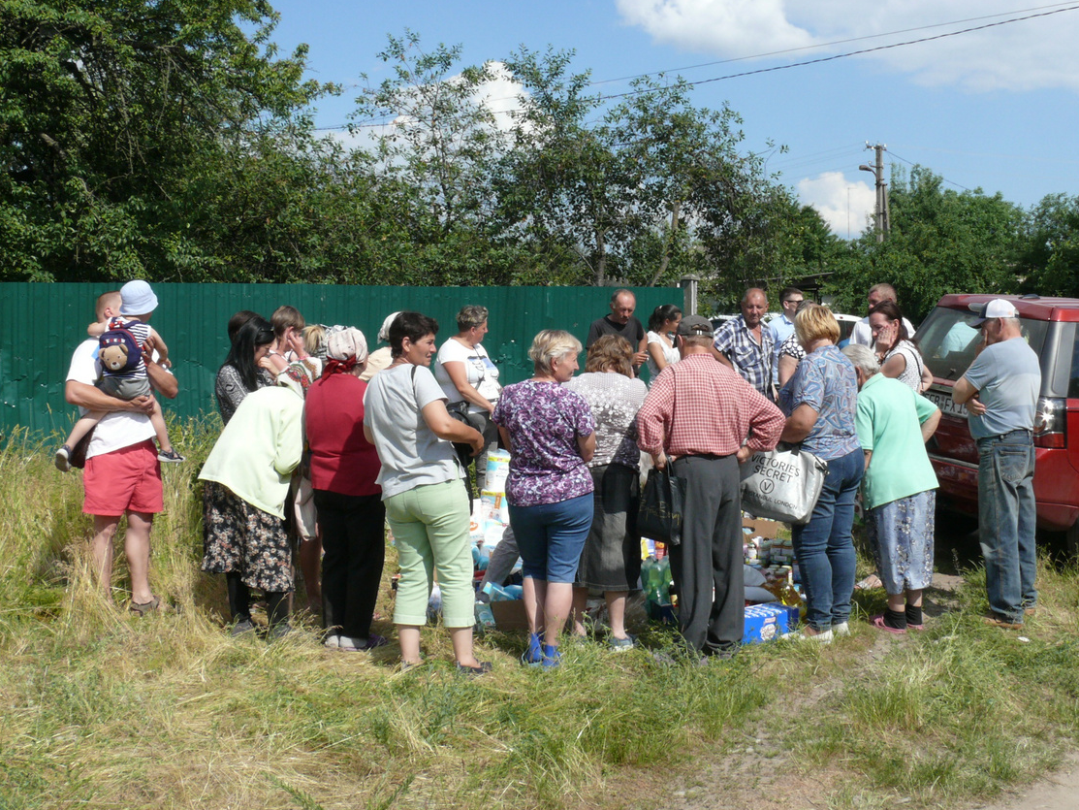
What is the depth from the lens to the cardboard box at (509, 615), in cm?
566.0
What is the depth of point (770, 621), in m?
5.52
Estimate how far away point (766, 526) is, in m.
7.61
